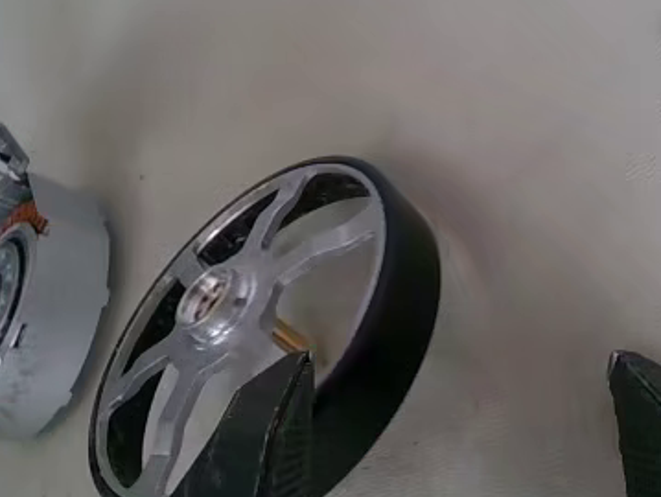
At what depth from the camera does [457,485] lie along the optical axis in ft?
0.382

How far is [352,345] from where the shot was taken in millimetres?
109

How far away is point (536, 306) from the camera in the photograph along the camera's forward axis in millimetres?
118

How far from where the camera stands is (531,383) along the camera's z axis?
4.46 inches

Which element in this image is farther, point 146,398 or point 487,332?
point 146,398

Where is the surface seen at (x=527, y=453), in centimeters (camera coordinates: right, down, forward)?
(3.0, 3.2, 10.9)

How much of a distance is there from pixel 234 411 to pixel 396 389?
0.128 ft

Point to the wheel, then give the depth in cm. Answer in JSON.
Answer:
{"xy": [271, 328], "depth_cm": 14.0}

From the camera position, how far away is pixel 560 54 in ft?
0.446

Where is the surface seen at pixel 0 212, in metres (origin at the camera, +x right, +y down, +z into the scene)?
(-0.111, -0.012, 0.254)

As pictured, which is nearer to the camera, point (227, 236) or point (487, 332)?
point (487, 332)

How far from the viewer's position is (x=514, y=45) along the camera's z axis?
5.74 inches

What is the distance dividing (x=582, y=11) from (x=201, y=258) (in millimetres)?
93

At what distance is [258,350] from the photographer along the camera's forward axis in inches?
5.47

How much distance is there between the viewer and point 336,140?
0.173 m

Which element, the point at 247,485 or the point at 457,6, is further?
the point at 457,6

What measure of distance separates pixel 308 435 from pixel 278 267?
56 millimetres

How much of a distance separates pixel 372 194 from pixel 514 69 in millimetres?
42
